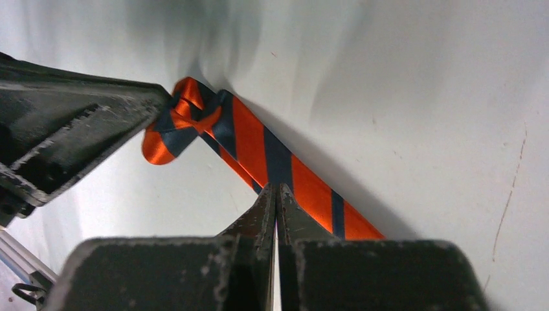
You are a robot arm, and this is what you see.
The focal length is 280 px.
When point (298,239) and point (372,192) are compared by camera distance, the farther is point (372,192).
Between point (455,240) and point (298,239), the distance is 11.3 cm.
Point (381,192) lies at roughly 15.8 cm from the camera.
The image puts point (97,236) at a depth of 32.3 cm.
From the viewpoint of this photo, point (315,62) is 15.8 cm away.
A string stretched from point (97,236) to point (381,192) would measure 32.5 cm.
